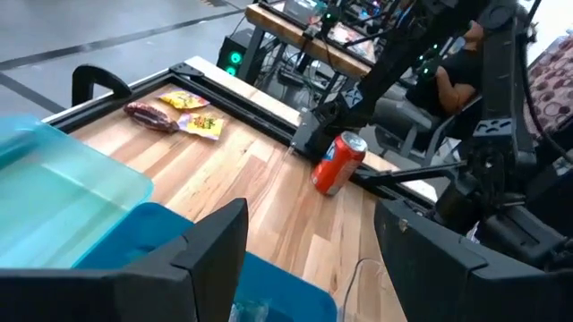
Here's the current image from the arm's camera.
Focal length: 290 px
Query: Depth estimate for the point at (270, 233), please.
a) 18.1 inches
b) 33.6 inches
Result: a) 18.1 inches
Query: the camera and the point at (216, 227) more than 2 inches apart?
a) Yes
b) No
Result: a) Yes
Query: Please report the distance between the lens and the point at (124, 260).
a) 12.9 inches
b) 7.9 inches
Result: a) 12.9 inches
Query: Tell me how far into the scene the point at (146, 197) sits, measured from the camera.
a) 6.5 inches
b) 9.3 inches
c) 19.1 inches
d) 13.3 inches
Result: d) 13.3 inches
Query: How far is the point at (314, 27) to the point at (270, 233)?
a) 82.7 inches
b) 119.4 inches
c) 57.3 inches
Result: c) 57.3 inches
Query: Distance of the point at (146, 197) relative to the point at (26, 15)?
a) 235.4 inches
b) 107.6 inches
c) 49.2 inches
d) 22.5 inches
Result: b) 107.6 inches
Query: Depth-wise, the point at (314, 27) or the point at (26, 15): which comes first?
a) the point at (314, 27)
b) the point at (26, 15)
Result: a) the point at (314, 27)
